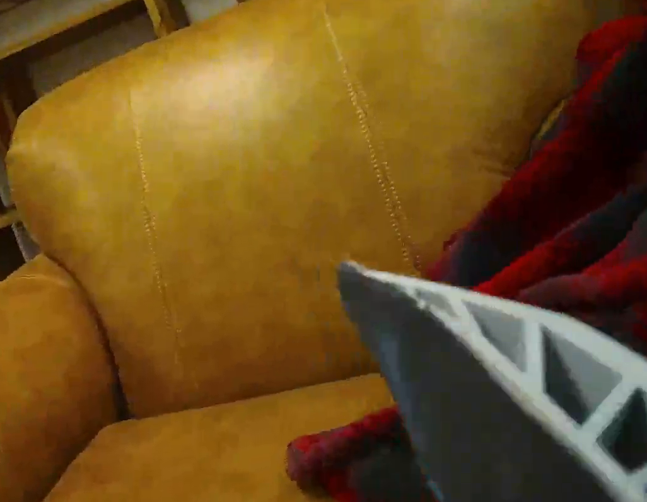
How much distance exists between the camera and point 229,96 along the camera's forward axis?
0.744 metres

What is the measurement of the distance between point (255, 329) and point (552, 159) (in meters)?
0.408

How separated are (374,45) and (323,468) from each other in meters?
0.467

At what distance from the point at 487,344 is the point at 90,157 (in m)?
0.787

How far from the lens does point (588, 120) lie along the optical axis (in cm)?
38.6

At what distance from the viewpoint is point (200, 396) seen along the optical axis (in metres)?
0.741

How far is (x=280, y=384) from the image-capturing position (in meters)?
0.723

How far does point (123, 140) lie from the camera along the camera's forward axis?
0.776 m

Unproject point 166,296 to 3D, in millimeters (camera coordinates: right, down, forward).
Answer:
(-180, 62, 745)

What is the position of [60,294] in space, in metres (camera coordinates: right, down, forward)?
(-0.338, 0.071, 0.789)

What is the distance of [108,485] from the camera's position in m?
0.568

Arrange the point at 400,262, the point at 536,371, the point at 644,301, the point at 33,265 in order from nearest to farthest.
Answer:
1. the point at 536,371
2. the point at 644,301
3. the point at 400,262
4. the point at 33,265

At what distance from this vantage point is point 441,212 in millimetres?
694

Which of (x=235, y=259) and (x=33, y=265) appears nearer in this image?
(x=235, y=259)

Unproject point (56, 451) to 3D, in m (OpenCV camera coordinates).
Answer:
(-0.271, 0.223, 0.640)

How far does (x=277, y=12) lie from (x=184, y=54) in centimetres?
13.6

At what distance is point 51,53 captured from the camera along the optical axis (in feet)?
5.763

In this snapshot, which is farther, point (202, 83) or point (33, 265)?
point (33, 265)

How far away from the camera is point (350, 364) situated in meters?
0.710

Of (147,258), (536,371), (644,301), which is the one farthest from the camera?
(147,258)

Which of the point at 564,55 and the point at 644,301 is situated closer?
the point at 644,301

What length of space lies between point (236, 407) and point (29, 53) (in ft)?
4.635

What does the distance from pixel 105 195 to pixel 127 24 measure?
45.88 inches
